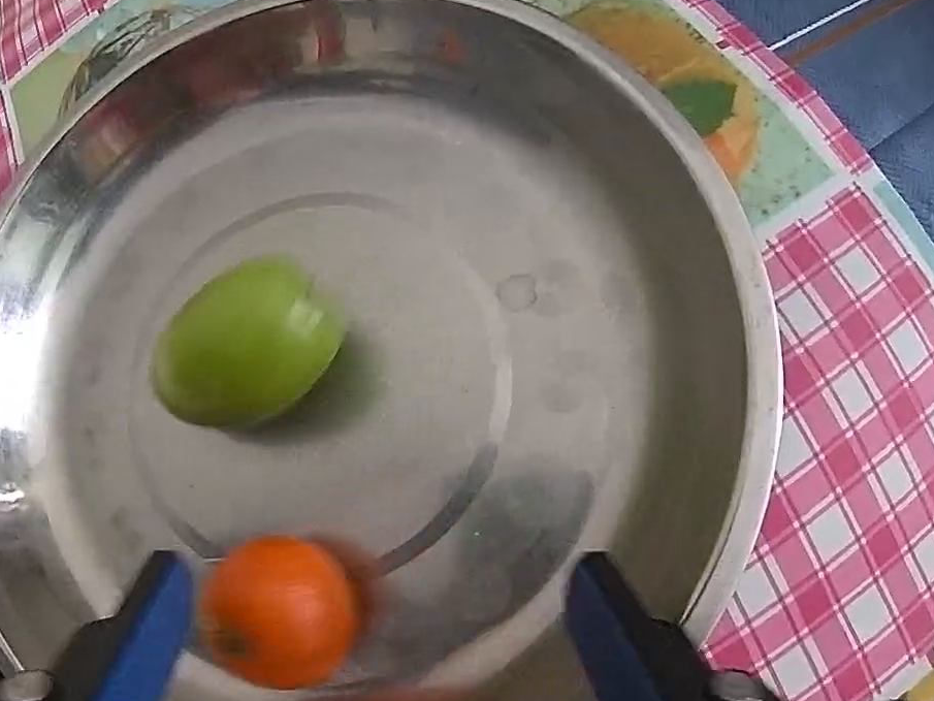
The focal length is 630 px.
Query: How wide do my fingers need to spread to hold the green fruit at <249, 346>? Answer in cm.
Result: Around 4.7cm.
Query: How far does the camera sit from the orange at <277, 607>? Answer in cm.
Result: Around 14.0cm.
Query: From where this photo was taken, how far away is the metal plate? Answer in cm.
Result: Around 15.9cm.
